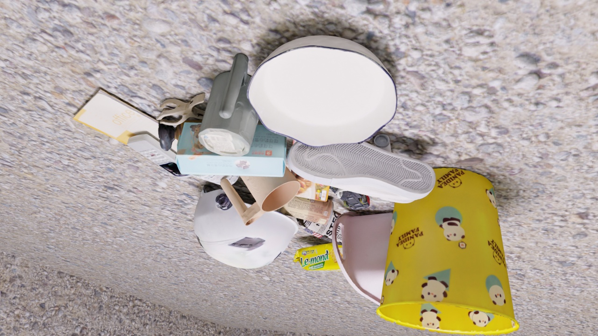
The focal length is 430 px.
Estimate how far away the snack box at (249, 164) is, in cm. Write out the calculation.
Endpoints: (177, 147), (286, 150)
Physical span ≈ 18.0 cm
Apparent span = sqrt((286 - 177)^2 + (150 - 147)^2) = 109 px
Depth = focal length * physical span / apparent span = 430 * 18.0 / 109 = 71.0 cm
